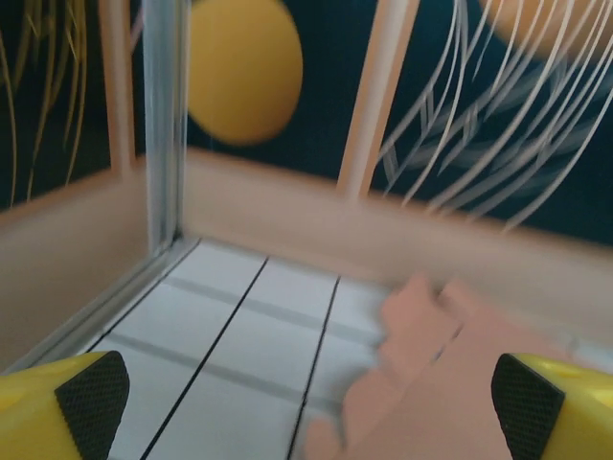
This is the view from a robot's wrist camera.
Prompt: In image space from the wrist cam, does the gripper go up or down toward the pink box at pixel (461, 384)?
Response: down

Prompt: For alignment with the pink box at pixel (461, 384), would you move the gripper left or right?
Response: right

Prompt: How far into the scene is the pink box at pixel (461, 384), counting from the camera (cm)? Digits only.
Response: 37.7

